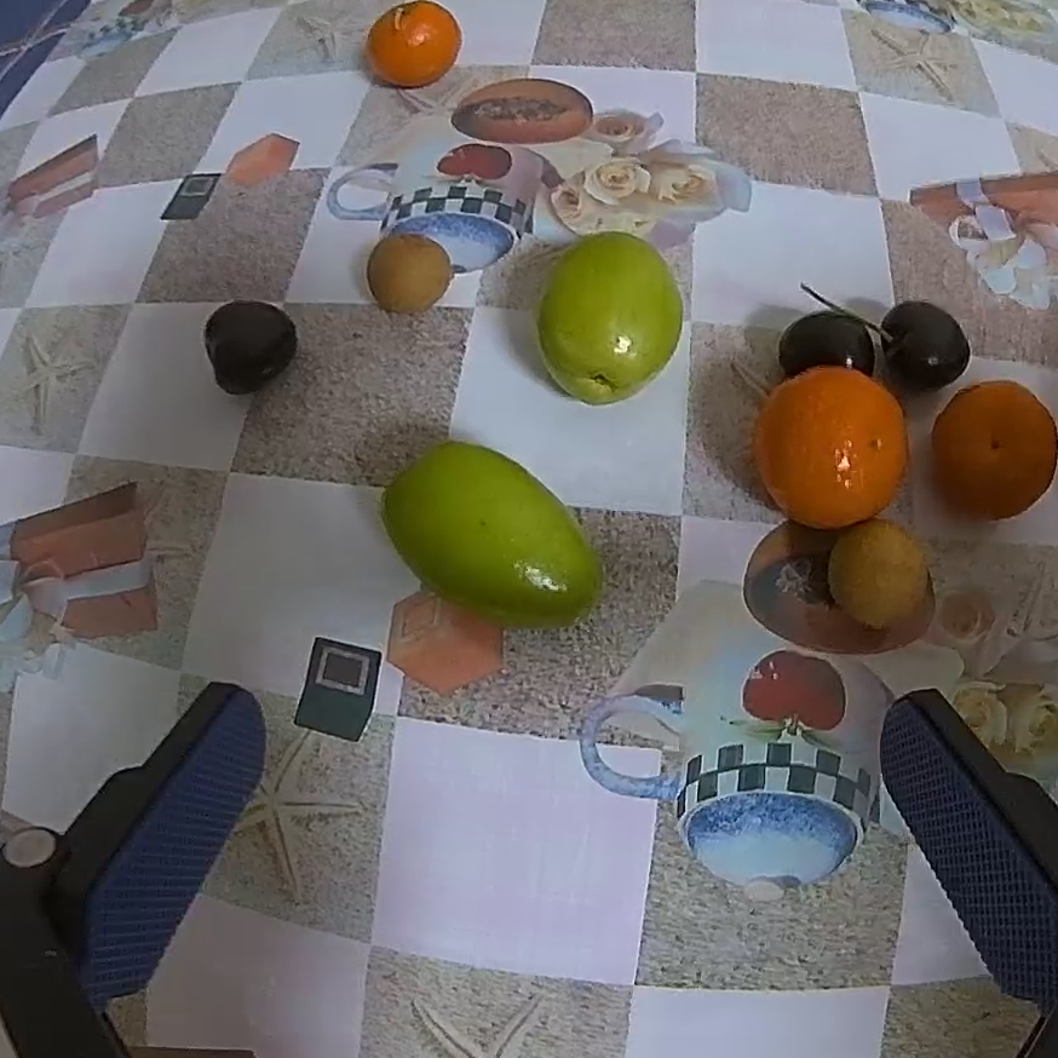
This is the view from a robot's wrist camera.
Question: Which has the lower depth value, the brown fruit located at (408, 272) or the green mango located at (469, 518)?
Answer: The green mango

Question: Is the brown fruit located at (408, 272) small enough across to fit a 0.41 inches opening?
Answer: No

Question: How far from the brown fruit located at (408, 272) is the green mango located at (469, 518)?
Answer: About 3.4 inches

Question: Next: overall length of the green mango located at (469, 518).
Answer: About 2.1 inches

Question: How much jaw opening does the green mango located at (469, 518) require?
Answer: About 1.4 inches

